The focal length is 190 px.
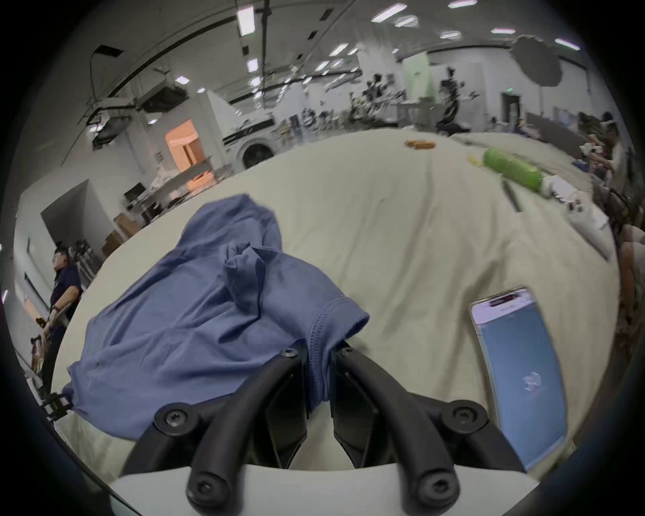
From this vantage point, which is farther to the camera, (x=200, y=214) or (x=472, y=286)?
(x=200, y=214)

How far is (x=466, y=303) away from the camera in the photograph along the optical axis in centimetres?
12.6

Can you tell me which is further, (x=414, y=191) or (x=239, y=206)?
(x=239, y=206)

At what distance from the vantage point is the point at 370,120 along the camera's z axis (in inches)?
162.41

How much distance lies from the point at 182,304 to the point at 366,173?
1.280ft

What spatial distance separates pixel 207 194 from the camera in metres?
0.70

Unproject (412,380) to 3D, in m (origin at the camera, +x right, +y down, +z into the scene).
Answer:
(0.061, 0.082, 0.102)

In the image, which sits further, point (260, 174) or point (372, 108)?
point (372, 108)

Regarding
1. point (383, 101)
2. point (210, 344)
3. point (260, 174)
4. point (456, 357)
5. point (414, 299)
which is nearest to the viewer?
point (456, 357)

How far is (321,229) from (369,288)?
0.12m

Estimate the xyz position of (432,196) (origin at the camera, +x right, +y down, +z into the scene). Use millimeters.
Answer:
(167, -94, 250)

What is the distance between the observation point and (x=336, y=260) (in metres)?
0.21

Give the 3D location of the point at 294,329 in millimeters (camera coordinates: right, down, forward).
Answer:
(-19, 46, 118)

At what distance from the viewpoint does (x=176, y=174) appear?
161.7 cm

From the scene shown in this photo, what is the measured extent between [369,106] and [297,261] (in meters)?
6.21

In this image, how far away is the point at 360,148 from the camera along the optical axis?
55.7cm

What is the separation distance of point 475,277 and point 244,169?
2.18 m

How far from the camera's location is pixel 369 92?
4.02 meters

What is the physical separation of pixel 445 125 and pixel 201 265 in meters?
4.34

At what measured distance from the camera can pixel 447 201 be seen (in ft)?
0.76

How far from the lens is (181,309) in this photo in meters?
0.16

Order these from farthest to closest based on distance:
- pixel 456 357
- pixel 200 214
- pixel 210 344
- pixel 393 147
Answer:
pixel 393 147 > pixel 200 214 > pixel 210 344 > pixel 456 357

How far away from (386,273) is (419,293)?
0.123 feet
